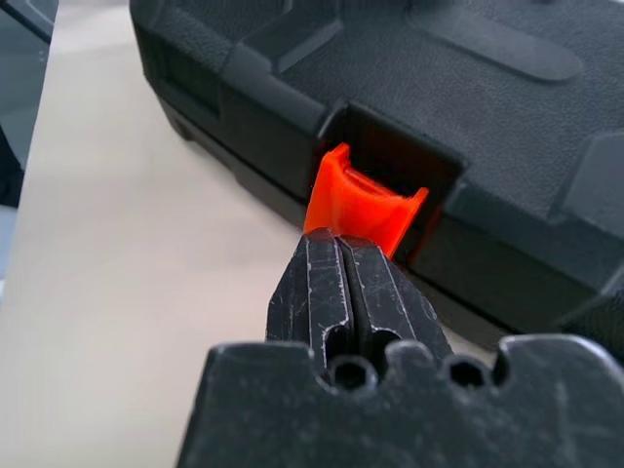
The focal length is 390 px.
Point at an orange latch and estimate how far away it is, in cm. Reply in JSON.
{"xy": [349, 204], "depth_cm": 9.7}
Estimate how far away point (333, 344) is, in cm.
6.2
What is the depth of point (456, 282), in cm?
11.5
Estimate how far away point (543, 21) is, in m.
0.127
